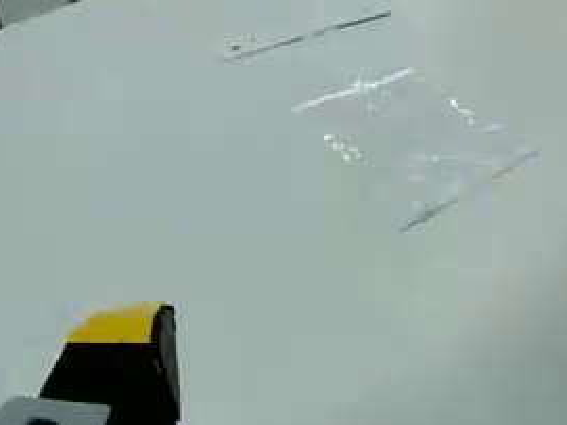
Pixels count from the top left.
Distance to the spot at pixel (212, 266) exceeds distance to the spot at pixel (130, 346) by how much (centimetres)? No need to be exact. Answer: 23 cm
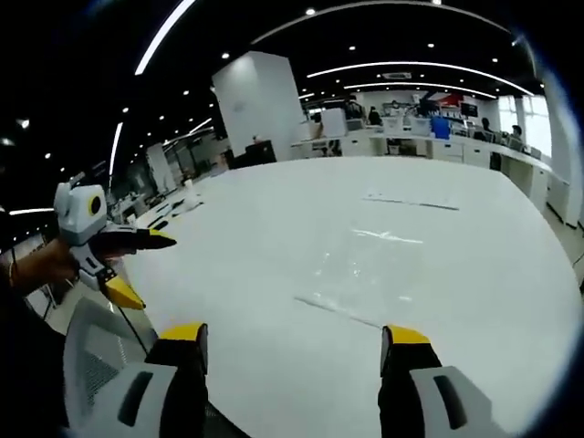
Distance to the spot at pixel (237, 123) exceeds distance to the spot at pixel (377, 357) by how much (centimetres)? No need to be exact. Answer: 243 cm
